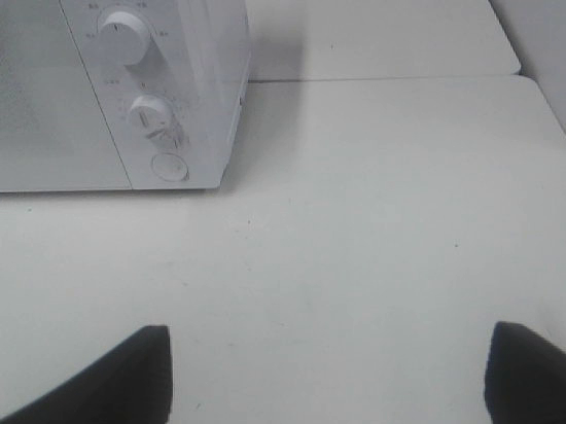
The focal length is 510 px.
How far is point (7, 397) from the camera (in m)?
0.40
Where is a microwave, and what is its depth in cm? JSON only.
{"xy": [121, 93], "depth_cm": 46.1}
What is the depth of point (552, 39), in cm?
65.6
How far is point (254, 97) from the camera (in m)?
0.69
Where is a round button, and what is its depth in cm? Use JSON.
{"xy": [170, 167], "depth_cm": 51.9}
